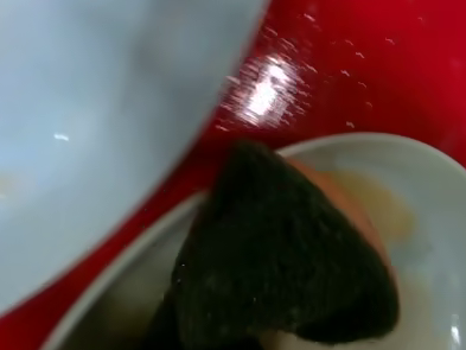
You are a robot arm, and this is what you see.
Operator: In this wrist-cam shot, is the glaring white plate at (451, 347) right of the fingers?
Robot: yes
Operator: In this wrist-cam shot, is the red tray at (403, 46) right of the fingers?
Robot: yes
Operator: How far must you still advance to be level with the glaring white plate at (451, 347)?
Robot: 0.016m
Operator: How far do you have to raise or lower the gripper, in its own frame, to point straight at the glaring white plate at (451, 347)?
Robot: down 0.032m
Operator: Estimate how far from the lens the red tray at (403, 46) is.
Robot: 0.120m
